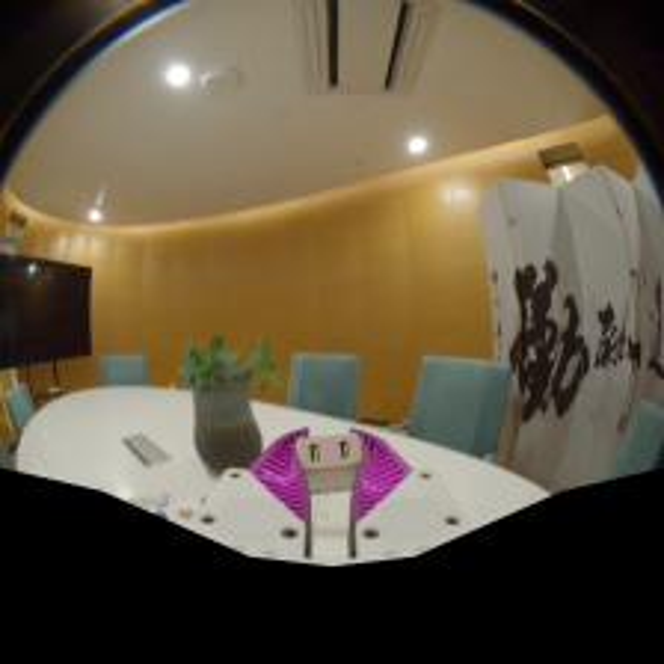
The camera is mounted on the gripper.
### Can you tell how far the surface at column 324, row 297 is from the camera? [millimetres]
Along the camera's viewing axis, the surface at column 324, row 297 is 2917 millimetres out.

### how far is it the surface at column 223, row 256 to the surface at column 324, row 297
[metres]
The distance separating the surface at column 223, row 256 and the surface at column 324, row 297 is roughly 1.450 metres.

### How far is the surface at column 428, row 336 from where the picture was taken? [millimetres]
Relative to the camera, the surface at column 428, row 336 sits at a depth of 2337 millimetres.

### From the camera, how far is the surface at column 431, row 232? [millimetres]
The surface at column 431, row 232 is at a depth of 2204 millimetres.

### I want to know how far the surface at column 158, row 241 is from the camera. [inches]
The camera is separated from the surface at column 158, row 241 by 108.6 inches.

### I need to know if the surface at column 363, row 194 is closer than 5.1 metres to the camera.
Yes.

